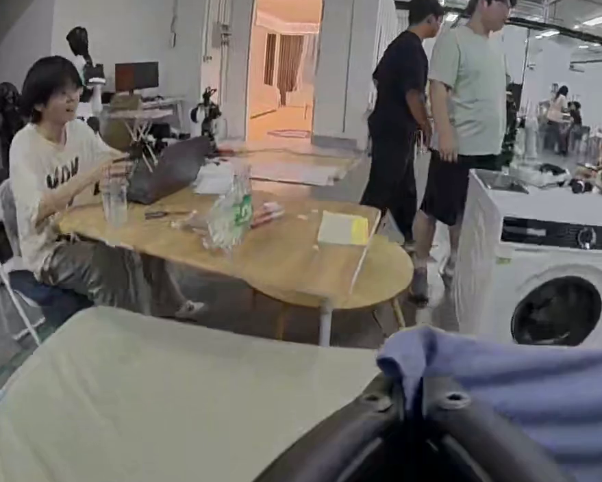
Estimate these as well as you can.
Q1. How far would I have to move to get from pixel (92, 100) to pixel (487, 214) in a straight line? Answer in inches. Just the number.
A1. 129.7

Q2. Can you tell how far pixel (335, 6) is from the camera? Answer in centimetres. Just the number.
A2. 509.2

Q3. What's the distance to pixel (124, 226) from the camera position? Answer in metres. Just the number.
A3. 1.125

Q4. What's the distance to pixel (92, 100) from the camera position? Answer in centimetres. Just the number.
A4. 303.9

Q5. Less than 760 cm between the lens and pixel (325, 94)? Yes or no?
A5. Yes.

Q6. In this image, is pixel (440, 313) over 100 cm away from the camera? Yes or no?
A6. Yes.

